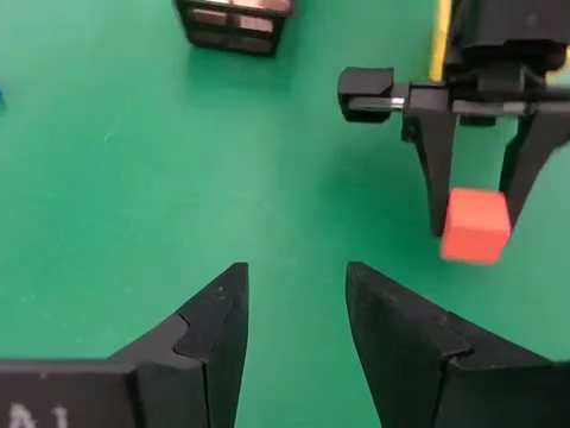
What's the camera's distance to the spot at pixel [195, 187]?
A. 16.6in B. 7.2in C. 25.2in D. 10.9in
D.
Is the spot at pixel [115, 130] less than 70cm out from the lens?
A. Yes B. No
A.
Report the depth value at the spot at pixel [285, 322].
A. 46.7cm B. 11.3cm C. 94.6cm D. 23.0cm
D.
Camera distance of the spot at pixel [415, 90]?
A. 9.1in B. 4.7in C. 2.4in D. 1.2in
A.
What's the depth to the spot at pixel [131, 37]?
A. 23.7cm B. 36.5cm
B.
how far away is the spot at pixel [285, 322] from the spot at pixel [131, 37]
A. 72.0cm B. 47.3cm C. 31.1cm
C.
